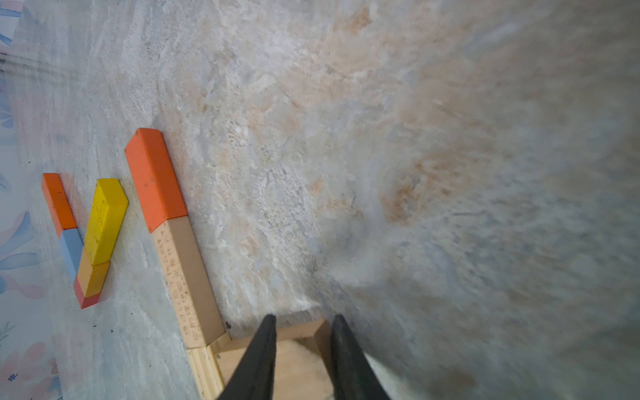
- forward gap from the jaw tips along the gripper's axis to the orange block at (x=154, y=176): 0.071 m.
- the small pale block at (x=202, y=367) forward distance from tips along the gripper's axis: 0.016 m.
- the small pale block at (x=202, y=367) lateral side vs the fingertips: Left.
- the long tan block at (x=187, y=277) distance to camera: 0.137 m.
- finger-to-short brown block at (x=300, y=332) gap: 0.008 m.
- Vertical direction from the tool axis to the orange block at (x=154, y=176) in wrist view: Up.
